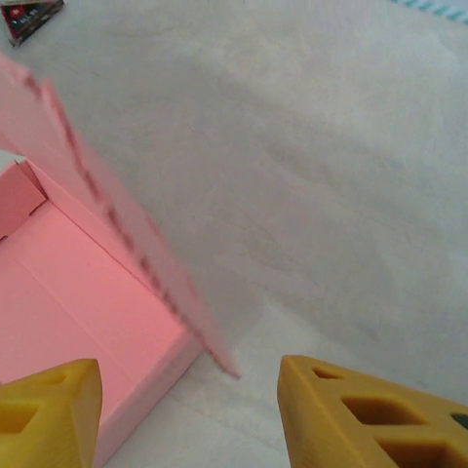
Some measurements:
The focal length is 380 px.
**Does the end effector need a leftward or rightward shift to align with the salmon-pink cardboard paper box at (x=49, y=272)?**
I'm going with left.

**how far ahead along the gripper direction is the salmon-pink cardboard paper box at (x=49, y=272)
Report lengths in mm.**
That'd be 137mm.

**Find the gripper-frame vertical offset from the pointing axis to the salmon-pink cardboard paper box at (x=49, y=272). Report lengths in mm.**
It's 55mm down in the gripper's frame.

